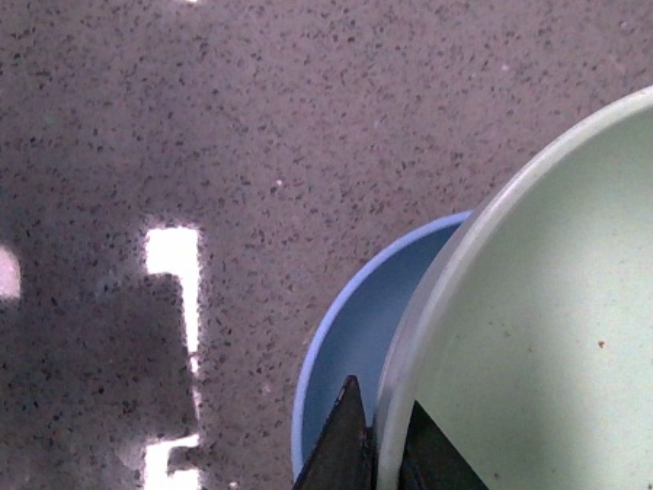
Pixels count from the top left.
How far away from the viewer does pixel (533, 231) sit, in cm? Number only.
11.4
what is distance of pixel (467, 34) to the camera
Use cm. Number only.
25.8
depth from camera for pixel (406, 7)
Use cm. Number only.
26.0
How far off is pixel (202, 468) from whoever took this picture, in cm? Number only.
21.8
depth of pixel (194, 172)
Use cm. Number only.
24.1
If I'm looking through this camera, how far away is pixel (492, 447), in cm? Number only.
11.9
